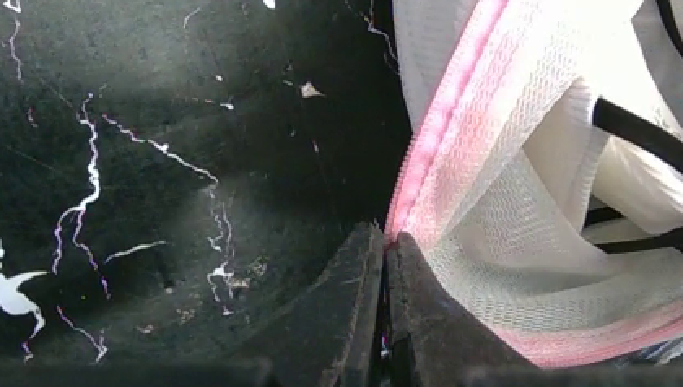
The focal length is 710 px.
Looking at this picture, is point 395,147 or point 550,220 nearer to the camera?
point 550,220

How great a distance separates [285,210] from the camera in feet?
0.721

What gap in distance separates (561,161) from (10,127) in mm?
136

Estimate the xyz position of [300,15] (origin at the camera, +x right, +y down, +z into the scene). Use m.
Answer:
(-0.012, -0.053, 0.207)

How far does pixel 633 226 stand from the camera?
0.182 metres

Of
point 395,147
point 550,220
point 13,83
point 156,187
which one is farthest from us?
point 395,147

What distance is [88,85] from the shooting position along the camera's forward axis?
0.188 m

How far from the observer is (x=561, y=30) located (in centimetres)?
13.0

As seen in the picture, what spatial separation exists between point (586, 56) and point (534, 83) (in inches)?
0.49

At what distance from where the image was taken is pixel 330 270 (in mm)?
116

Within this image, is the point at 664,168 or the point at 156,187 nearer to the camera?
the point at 664,168

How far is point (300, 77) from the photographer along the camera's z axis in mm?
212

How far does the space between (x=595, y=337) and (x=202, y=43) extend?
0.131m

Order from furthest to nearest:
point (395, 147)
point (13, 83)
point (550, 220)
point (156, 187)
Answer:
1. point (395, 147)
2. point (156, 187)
3. point (13, 83)
4. point (550, 220)

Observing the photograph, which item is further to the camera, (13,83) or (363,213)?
(363,213)

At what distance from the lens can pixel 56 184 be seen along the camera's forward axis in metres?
0.190

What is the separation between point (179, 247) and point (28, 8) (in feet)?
0.247

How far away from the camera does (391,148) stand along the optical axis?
23.0 centimetres

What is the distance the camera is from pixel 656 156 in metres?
0.156

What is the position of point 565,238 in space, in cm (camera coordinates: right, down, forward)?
(5.3, 1.0, 16.2)

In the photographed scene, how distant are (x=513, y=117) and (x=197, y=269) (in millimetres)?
115

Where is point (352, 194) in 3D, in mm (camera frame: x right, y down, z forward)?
(4, 0, 228)

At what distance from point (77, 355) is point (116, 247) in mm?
32
